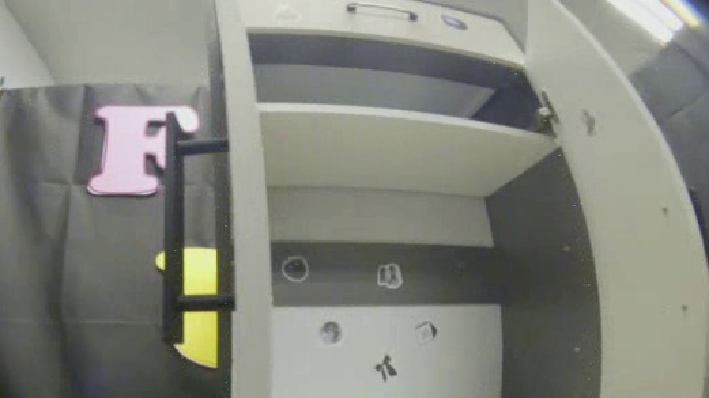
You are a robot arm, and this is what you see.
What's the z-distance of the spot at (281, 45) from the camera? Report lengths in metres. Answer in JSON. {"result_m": 0.671}
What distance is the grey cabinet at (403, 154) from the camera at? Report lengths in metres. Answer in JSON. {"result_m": 0.731}
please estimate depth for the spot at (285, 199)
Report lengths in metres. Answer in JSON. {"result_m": 0.796}
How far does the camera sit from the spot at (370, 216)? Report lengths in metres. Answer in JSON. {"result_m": 0.827}
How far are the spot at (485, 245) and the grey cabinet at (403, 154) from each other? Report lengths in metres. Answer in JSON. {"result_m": 0.296}
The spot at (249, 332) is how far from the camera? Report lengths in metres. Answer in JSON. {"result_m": 0.176}
